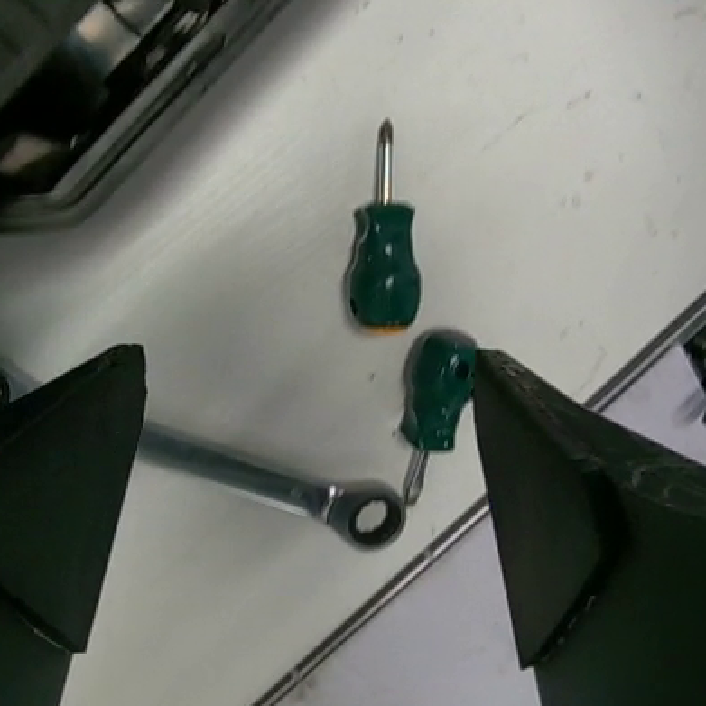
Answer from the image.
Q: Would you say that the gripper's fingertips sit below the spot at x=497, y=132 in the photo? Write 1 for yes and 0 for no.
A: 1.
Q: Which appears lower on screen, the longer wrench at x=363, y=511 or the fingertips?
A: The longer wrench at x=363, y=511.
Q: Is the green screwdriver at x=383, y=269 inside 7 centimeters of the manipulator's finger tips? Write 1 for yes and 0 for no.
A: 0
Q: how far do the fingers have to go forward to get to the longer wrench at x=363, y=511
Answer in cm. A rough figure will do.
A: 6 centimeters.
